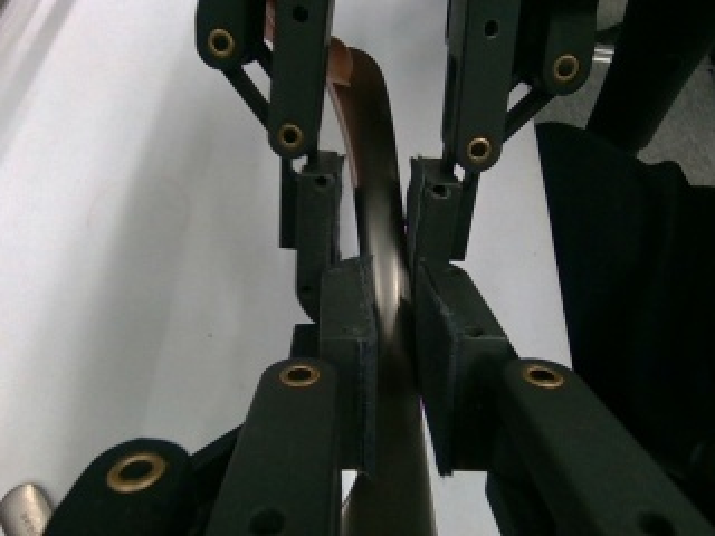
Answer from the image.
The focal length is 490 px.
(1) What depth would a depth sensor at the camera report for the dark metal utensil handle located at [383, 211]?
Solution: about 0.107m
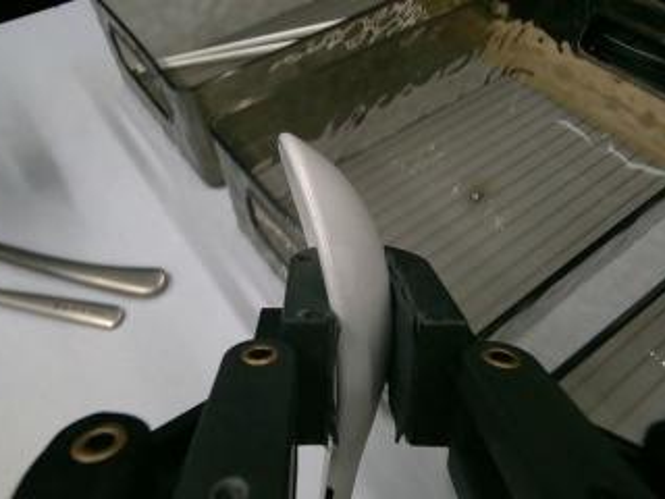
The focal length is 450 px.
(2) What depth would a depth sensor at the camera report for pixel [416, 188]?
Solution: about 0.285m
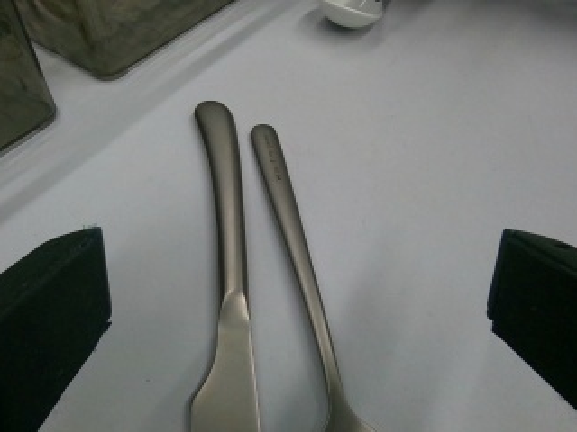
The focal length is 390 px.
(3) What depth would a depth sensor at the camera report for pixel [195, 306]?
Solution: about 0.140m
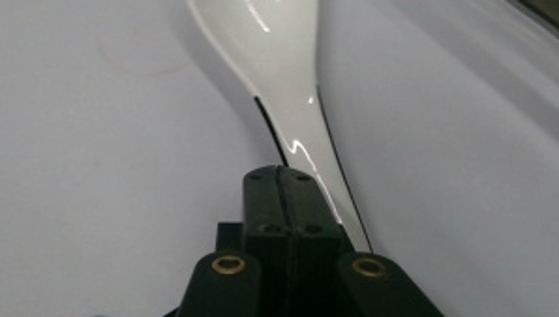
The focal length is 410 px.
(4) What depth would a depth sensor at the camera report for pixel [385, 244]?
Solution: about 0.114m
